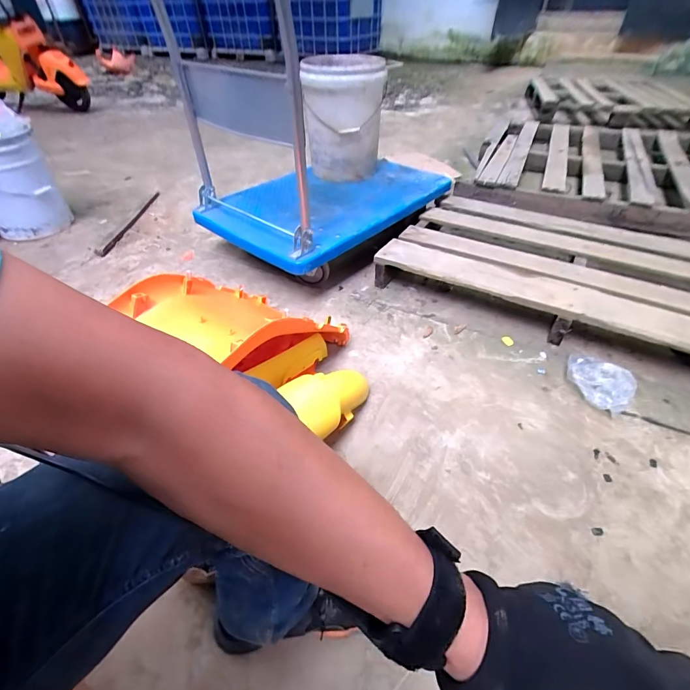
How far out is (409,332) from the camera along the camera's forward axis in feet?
3.467

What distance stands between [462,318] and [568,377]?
31.7cm

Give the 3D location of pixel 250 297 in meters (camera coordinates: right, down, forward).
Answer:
(-0.266, -0.133, 1.035)

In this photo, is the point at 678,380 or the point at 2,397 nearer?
the point at 2,397

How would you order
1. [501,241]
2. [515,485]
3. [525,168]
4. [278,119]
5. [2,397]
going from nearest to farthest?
[2,397], [515,485], [278,119], [501,241], [525,168]

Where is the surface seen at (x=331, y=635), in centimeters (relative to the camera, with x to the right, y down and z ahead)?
(-2.0, 42.4, 53.8)

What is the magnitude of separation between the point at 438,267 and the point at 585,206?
836 millimetres

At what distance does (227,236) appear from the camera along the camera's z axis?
1168 mm

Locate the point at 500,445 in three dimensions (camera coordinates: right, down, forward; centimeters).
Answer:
(33.5, 21.6, 79.4)

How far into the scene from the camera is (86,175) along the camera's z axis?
2036 millimetres

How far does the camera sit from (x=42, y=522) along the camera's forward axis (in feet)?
0.822

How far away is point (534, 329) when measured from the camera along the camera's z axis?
105.0 cm

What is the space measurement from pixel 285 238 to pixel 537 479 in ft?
2.921

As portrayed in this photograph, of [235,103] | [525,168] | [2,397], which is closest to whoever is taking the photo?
[2,397]

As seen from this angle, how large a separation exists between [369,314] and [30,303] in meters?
0.982

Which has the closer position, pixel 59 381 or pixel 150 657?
pixel 59 381

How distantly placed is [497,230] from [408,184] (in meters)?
0.400

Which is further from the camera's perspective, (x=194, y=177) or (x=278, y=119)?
(x=194, y=177)

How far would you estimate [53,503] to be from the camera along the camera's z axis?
25.1 centimetres

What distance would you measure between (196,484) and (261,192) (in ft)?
4.396

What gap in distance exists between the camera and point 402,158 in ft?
7.374

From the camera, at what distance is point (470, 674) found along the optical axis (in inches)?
7.39

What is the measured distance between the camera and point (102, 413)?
0.169 meters
